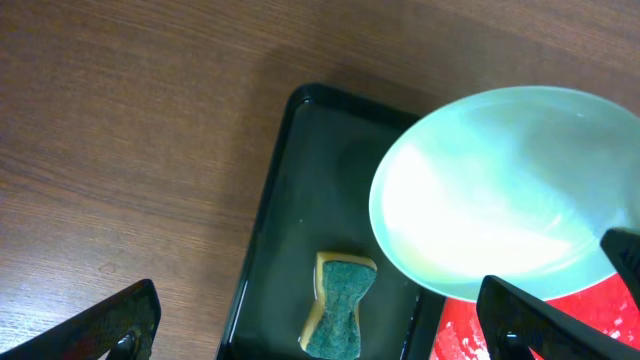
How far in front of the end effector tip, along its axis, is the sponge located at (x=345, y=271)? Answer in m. Looks like 0.157 meters.
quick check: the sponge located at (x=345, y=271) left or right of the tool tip right
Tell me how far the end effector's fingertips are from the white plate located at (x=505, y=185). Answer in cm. Estimated at 19.5 centimeters.
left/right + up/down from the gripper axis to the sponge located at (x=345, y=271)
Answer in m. You'd move 0.022 meters right and 0.130 meters down.
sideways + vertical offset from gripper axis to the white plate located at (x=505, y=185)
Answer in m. Shift 0.134 meters right and 0.034 meters down.
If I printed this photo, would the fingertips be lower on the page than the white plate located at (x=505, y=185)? Yes.
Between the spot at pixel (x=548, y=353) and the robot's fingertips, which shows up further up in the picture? The robot's fingertips are further up in the picture.
